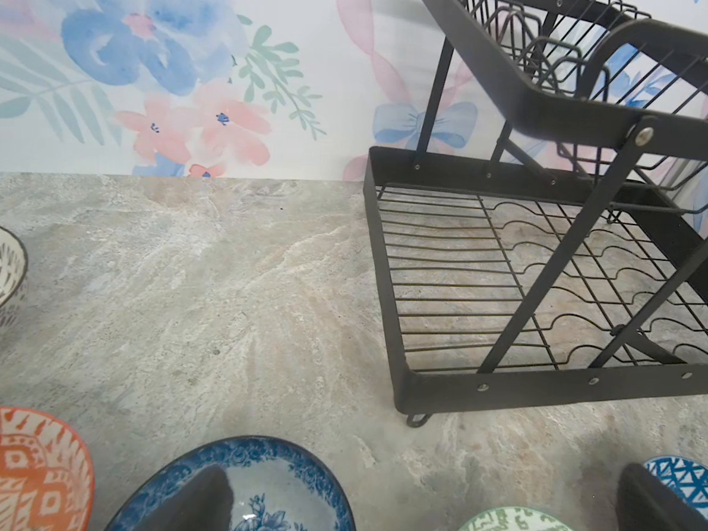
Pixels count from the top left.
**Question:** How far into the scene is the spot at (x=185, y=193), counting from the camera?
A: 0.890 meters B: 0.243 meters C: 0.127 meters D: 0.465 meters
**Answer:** D

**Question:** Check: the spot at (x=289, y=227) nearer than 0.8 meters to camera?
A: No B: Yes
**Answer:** B

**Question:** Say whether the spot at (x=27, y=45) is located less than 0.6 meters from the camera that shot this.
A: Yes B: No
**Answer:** A

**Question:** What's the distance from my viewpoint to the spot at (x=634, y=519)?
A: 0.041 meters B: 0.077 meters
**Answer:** B

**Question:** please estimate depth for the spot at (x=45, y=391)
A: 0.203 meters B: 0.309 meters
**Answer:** B

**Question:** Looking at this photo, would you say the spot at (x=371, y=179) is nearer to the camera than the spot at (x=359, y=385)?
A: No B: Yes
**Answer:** A

